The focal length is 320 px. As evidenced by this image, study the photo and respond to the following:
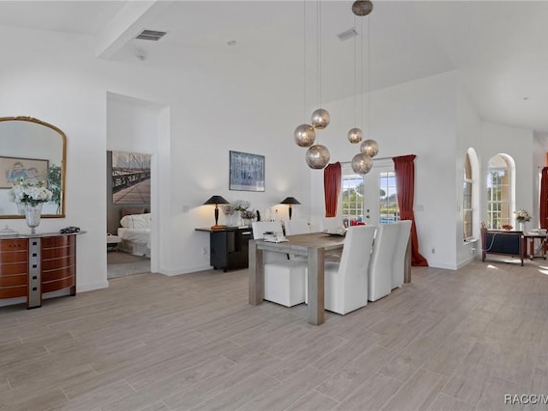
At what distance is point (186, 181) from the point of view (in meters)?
5.80

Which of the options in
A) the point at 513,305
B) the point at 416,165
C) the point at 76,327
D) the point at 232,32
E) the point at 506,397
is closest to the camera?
the point at 506,397

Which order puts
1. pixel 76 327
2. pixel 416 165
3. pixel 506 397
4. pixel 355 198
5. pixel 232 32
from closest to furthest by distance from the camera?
pixel 506 397 < pixel 76 327 < pixel 232 32 < pixel 416 165 < pixel 355 198

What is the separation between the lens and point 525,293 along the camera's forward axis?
4449 millimetres

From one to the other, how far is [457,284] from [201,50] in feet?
18.4

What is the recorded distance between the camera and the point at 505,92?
6356 mm

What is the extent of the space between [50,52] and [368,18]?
13.9 feet

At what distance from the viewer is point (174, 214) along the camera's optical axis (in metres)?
5.61

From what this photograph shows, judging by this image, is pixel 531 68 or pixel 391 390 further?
pixel 531 68

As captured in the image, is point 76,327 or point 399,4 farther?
point 399,4

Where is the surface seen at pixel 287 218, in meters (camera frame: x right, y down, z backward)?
(0.33, 0.31, -7.75)

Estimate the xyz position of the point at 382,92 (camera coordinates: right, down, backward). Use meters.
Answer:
(2.34, -2.44, -6.99)

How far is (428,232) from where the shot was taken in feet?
20.5

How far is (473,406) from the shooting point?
1.99 metres

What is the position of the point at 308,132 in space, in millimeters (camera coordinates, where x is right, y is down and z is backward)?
(375, -801, -3552)

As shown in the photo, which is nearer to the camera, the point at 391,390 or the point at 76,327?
the point at 391,390

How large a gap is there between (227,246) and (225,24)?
3.53 metres

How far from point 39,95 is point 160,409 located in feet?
13.8

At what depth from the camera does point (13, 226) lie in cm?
393

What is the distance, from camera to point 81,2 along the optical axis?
3.64 metres

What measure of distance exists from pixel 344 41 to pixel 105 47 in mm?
3420

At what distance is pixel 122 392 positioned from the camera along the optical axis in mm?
2106

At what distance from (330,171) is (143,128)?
4.33 meters
